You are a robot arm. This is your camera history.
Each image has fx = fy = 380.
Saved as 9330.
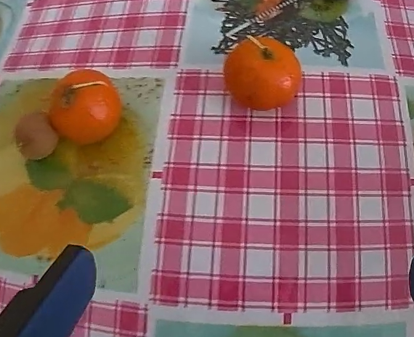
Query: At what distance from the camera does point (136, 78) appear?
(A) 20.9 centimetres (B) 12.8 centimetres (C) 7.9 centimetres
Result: (A) 20.9 centimetres
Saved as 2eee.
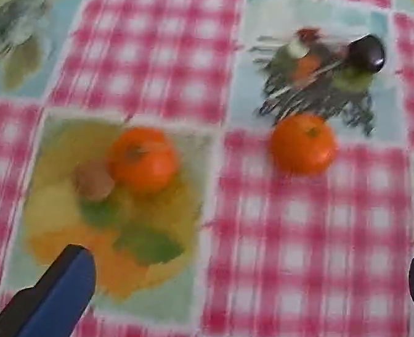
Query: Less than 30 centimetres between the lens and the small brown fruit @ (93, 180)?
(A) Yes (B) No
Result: (A) Yes
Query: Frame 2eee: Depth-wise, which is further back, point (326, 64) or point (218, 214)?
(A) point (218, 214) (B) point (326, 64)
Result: (B) point (326, 64)
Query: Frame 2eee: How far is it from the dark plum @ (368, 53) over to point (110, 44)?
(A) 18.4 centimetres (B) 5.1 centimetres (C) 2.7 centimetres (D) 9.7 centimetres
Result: (A) 18.4 centimetres
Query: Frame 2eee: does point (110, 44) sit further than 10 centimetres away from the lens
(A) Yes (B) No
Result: (A) Yes
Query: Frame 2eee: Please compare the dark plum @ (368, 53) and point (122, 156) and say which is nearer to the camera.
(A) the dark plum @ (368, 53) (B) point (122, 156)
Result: (B) point (122, 156)
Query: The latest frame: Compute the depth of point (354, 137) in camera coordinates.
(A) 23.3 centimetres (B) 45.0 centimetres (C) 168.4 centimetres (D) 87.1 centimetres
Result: (A) 23.3 centimetres
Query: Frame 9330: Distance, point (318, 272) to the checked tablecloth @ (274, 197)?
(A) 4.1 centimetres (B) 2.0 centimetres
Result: (A) 4.1 centimetres
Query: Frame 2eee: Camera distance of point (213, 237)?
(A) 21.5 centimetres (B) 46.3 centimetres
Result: (A) 21.5 centimetres
